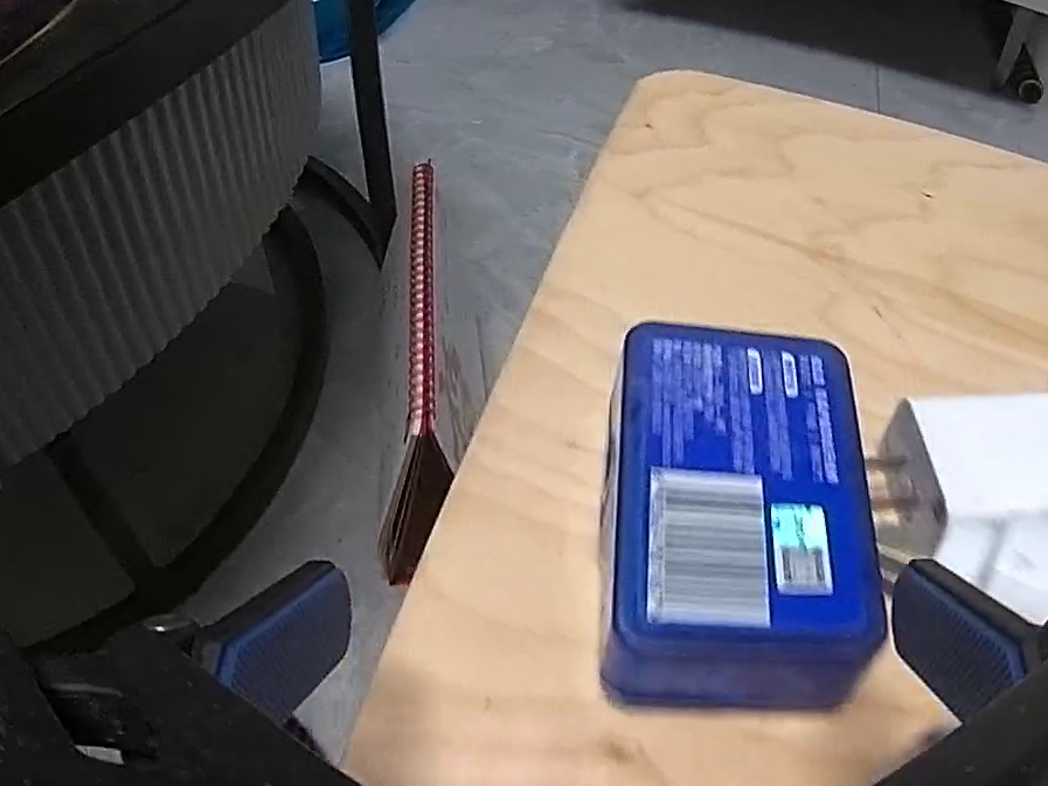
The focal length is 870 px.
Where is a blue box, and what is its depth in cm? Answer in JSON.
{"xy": [742, 577], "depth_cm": 17.1}
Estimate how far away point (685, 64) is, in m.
1.090
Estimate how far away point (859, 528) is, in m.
0.181
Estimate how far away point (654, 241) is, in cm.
28.3
